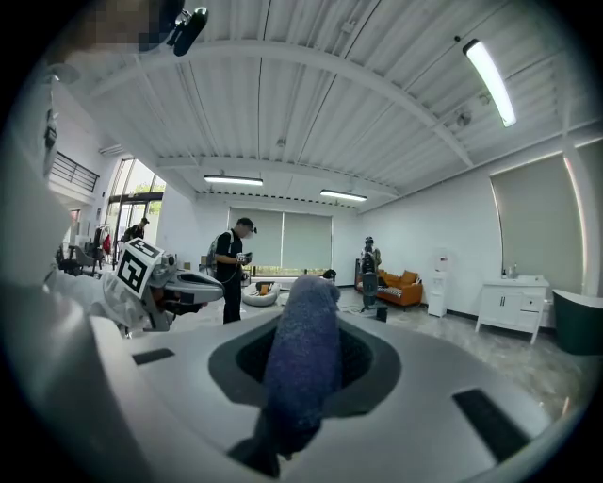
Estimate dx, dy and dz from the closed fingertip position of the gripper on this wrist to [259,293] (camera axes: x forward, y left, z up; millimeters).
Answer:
(3000, 1126, -1210)

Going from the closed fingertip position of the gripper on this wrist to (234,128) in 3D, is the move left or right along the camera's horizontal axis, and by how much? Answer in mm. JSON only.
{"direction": "left", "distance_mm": 1020}

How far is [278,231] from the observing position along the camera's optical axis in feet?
14.34

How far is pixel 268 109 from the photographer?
131.2 centimetres

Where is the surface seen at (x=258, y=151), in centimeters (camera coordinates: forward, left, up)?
(208.6, 82.8, 148.5)

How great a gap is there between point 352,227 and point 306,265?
208.2 cm

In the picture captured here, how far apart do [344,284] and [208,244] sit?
4.48 meters

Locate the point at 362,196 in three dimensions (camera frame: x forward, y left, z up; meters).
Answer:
(3.083, -1.252, 0.998)

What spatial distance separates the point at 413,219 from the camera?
2951 millimetres

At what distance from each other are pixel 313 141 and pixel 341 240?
339.7cm

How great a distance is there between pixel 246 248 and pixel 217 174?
2227 millimetres

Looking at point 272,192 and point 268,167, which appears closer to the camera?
point 268,167

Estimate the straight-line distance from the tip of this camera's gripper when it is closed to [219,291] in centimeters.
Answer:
20.0

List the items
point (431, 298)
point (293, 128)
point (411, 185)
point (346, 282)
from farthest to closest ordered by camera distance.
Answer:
point (346, 282), point (411, 185), point (431, 298), point (293, 128)

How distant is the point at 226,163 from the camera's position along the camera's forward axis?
85.01 inches

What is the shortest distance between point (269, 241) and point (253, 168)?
239.9 cm

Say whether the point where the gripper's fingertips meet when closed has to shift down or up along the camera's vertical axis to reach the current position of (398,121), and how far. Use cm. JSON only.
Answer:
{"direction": "up", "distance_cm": 156.3}

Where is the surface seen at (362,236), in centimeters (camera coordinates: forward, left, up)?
(479.4, -190.4, 12.6)

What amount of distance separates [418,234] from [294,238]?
343.7cm

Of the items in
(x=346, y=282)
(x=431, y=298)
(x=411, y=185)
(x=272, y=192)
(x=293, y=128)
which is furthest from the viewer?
(x=346, y=282)

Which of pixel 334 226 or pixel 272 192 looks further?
pixel 334 226

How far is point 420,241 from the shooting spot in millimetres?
2735

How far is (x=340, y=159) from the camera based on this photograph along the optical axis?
7.549ft

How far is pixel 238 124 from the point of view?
1478mm

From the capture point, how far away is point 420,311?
2.24 metres

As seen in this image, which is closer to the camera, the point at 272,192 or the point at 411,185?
the point at 411,185

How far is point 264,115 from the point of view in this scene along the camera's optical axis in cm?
139.2
